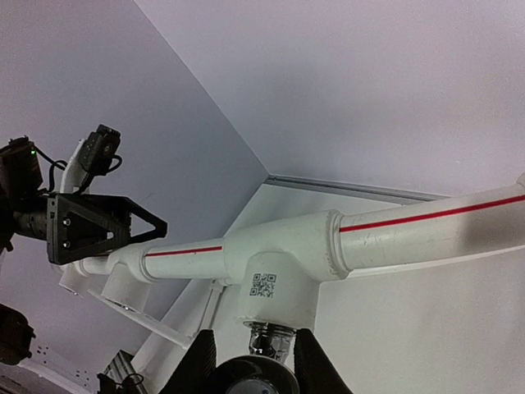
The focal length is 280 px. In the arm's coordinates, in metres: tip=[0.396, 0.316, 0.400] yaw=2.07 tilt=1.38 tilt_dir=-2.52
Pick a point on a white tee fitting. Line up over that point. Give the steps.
White tee fitting: pixel (275, 255)
Spot straight below the gripper: below the image
Error right in the image: about 0.004 m
Error up in the image: about 0.041 m
Image right, in the arm's axes = (cos(yaw), sin(yaw)) = (cos(2.07), sin(2.07)) = (-0.479, 0.878)
Image up, in the arm's axes = (-sin(yaw), cos(yaw)) = (-0.878, -0.479)
Move = error right * image right + error up * image up = 0.004 * (-0.479, 0.878) + 0.041 * (-0.878, -0.479) = (-0.038, -0.016) m
New position = tip + move = (0.396, 0.316) + (-0.038, -0.016) = (0.358, 0.300) m
Length of the move = sqrt((-0.038)^2 + (-0.016)^2) = 0.041 m
Lined up before the move (within 0.02 m)? 0.041 >= 0.02, so no
